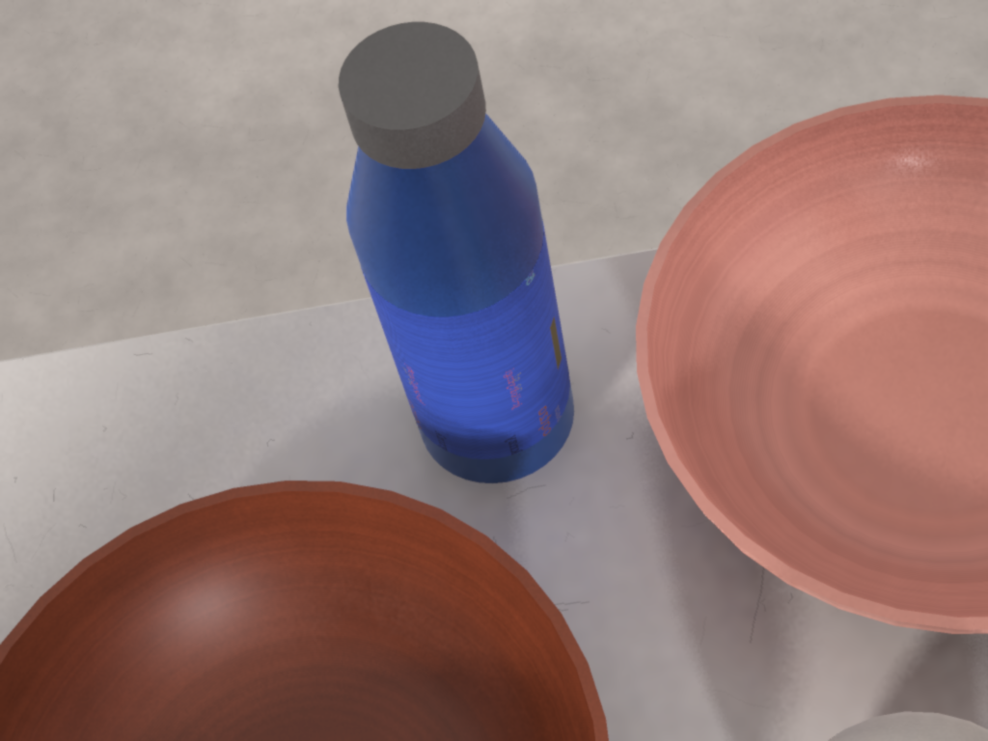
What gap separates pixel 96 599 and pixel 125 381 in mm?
98

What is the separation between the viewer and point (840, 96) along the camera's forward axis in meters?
1.435

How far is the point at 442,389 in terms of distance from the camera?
40.0 centimetres

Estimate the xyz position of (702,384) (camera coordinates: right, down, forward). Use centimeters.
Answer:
(5.8, 0.4, 43.1)

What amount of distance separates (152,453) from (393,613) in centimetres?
10.1

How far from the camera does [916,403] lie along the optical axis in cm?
43.4

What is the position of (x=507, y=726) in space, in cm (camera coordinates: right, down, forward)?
(0.3, 8.9, 39.0)

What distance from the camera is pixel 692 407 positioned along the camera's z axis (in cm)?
42.4

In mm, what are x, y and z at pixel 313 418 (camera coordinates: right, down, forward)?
(-54, 14, 462)

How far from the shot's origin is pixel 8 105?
1565mm

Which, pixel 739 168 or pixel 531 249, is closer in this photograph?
pixel 531 249

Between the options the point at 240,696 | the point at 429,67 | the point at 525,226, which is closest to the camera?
the point at 429,67

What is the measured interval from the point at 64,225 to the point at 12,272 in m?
0.066

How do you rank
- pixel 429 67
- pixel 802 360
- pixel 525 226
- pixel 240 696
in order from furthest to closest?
pixel 802 360
pixel 240 696
pixel 525 226
pixel 429 67

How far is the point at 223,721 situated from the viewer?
1.350ft

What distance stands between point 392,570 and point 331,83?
1.176 metres

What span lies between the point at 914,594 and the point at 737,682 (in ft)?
0.166

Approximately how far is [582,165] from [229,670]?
3.491 ft

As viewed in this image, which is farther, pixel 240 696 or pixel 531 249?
pixel 240 696

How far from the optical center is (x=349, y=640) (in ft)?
1.354

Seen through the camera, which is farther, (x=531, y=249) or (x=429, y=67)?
(x=531, y=249)

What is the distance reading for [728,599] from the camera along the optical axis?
0.416 m

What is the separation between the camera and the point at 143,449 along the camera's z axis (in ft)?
1.522
